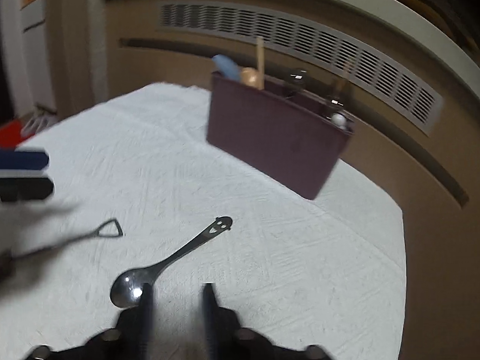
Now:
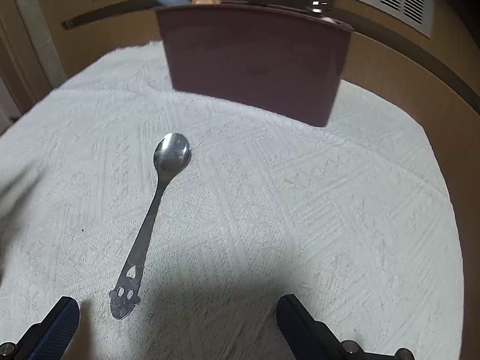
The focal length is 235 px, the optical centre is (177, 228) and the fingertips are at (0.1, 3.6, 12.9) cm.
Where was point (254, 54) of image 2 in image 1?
[277, 135]
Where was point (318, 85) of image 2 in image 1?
[316, 169]
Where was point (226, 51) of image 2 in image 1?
[257, 128]
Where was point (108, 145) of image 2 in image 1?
[150, 175]
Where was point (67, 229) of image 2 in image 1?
[111, 231]
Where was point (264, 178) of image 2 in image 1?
[258, 230]
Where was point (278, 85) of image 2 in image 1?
[287, 163]
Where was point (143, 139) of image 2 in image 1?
[178, 179]
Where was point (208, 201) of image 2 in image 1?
[218, 237]
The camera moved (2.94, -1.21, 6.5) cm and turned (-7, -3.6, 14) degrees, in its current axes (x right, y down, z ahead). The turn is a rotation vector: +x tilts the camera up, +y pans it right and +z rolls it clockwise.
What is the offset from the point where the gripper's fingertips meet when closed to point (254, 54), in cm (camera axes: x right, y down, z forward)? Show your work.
Match in image 1: (277, 135)
Lens distortion: too large to triangulate
Estimated depth ≈ 15.3 cm
Right of the camera ≈ 6.6 cm
Down from the camera ≈ -15.1 cm
Offset = (right, down, depth) - fingertips = (6.6, -15.1, 15.3) - (0.1, 3.6, 12.9) = (6.5, -18.7, 2.4) cm
Between the fingers? no
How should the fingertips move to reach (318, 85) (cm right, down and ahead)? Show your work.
Match in image 1: (316, 169)
Lens distortion: too large to triangulate
Estimated depth ≈ 14.4 cm
Right of the camera ≈ 11.9 cm
Down from the camera ≈ -12.1 cm
Offset = (right, down, depth) - fingertips = (11.9, -12.1, 14.4) - (0.1, 3.6, 12.9) = (11.8, -15.7, 1.5) cm
Between the fingers? no
